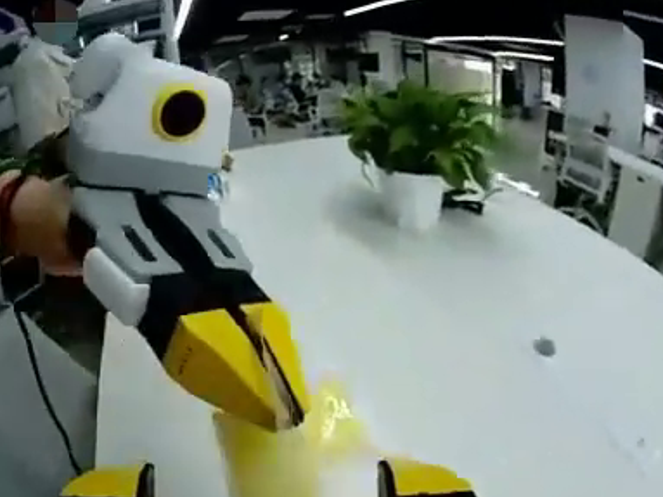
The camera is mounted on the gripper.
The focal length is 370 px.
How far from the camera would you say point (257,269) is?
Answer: 68cm.
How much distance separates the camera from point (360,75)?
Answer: 557cm.
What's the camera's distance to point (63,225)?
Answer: 16cm.
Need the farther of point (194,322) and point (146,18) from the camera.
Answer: Point (146,18).
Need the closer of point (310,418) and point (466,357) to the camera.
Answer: Point (310,418).
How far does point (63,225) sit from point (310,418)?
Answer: 28cm.
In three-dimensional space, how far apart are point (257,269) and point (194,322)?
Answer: 57cm.
